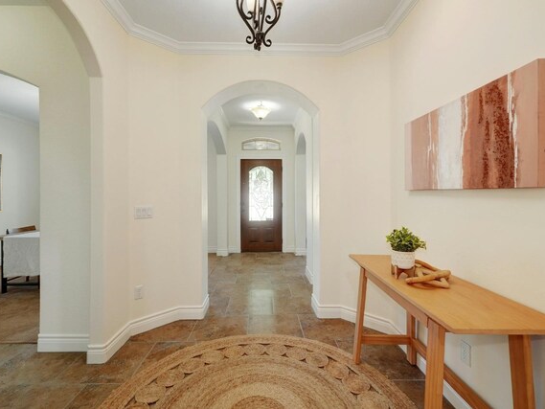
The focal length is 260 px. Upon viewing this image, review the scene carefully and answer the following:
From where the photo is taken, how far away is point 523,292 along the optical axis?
1.16m

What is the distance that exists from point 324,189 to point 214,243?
13.7 ft

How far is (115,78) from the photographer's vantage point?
227cm

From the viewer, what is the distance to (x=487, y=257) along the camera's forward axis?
1.35m

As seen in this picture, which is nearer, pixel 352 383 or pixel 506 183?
pixel 506 183

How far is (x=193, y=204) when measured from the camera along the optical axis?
2806mm

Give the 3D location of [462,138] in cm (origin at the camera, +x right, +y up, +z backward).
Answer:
(110, 38, -146)

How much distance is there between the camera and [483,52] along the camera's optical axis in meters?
1.37

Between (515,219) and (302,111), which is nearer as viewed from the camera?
(515,219)

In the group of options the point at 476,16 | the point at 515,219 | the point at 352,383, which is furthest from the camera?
the point at 352,383

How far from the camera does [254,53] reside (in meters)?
2.79

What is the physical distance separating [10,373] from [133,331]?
2.72ft

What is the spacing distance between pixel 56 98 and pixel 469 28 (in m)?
3.08

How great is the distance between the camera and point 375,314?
258 cm

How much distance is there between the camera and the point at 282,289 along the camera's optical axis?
3734mm

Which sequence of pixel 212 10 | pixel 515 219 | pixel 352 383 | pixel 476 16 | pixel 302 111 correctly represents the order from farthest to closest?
pixel 302 111 > pixel 212 10 > pixel 352 383 > pixel 476 16 > pixel 515 219

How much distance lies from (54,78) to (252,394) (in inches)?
115

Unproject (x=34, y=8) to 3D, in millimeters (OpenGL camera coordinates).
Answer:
(-1976, 1631, -2184)

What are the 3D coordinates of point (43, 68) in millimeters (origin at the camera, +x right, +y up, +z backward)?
(-1924, 1147, -2214)

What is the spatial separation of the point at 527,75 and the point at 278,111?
4323mm

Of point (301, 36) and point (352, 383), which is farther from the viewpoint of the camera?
point (301, 36)

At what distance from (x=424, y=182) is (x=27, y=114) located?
23.5 ft

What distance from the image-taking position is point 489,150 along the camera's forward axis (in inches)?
50.2
